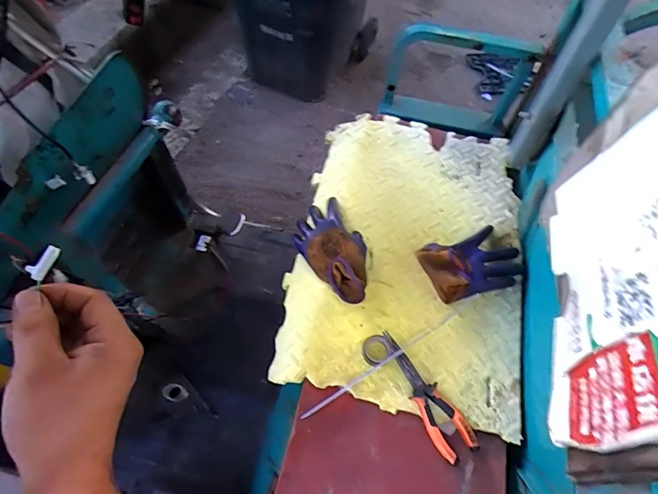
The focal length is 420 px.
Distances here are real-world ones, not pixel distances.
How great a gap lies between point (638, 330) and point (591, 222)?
165 mm

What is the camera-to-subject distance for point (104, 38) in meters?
1.589

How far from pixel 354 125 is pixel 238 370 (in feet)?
2.644

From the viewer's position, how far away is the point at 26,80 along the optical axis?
88.9 cm

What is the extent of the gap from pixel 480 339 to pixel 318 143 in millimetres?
1373

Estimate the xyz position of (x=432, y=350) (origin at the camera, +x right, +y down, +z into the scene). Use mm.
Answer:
(159, 159, 652)

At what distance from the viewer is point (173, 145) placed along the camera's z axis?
5.503 feet

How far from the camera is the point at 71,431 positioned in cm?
26.3

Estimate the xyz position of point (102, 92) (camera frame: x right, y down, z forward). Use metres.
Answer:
(-0.394, -0.268, 0.736)

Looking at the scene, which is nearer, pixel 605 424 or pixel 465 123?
pixel 605 424

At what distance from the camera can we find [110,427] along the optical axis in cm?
27.5

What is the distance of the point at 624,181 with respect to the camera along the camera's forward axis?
0.434 metres

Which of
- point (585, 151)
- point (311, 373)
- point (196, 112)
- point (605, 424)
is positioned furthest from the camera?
point (196, 112)

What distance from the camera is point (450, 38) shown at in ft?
2.648

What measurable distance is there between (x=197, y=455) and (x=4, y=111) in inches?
31.63

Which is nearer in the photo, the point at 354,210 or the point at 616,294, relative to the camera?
the point at 616,294

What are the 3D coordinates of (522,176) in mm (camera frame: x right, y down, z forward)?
(365, -133, 799)

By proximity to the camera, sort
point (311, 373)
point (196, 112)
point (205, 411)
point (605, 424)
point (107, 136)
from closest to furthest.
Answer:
point (605, 424) → point (311, 373) → point (107, 136) → point (205, 411) → point (196, 112)

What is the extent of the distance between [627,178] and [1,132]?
1147mm

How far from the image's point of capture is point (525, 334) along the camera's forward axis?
26.50 inches

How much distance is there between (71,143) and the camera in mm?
698

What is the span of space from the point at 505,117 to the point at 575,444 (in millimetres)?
722

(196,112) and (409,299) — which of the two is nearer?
(409,299)
